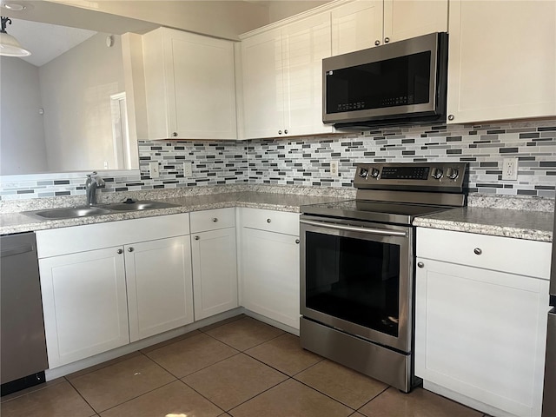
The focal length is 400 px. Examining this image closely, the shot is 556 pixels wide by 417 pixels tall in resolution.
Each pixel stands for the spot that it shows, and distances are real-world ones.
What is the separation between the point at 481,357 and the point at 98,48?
3943 millimetres

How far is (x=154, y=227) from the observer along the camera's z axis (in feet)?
8.25

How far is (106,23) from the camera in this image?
267 centimetres

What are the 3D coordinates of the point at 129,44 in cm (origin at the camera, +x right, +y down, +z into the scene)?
(-106, -117, 287)

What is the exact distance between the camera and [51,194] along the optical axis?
8.49 ft

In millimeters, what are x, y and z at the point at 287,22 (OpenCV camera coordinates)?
(63, -1279, 2766)

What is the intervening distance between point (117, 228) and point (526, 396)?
217 cm

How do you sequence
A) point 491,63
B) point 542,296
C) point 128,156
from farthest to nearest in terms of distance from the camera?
1. point 128,156
2. point 491,63
3. point 542,296

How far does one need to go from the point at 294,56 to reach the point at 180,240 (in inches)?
57.8

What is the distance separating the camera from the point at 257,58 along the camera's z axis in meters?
3.04

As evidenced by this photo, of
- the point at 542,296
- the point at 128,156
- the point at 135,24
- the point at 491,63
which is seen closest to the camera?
the point at 542,296

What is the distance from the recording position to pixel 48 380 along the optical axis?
2211 millimetres

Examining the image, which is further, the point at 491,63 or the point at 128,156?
the point at 128,156

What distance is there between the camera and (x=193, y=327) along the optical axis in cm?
283

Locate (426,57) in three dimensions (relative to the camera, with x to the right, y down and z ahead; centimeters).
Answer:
(75, -77, 204)

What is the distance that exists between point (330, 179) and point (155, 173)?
1329 millimetres

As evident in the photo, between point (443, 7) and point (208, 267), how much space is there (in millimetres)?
2087

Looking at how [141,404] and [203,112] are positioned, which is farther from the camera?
[203,112]

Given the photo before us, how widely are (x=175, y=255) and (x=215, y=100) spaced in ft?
4.11

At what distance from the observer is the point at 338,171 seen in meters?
2.94

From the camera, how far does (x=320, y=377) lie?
2188 mm

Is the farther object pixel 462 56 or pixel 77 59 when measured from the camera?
pixel 77 59

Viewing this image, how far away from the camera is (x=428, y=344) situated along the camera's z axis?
193 cm
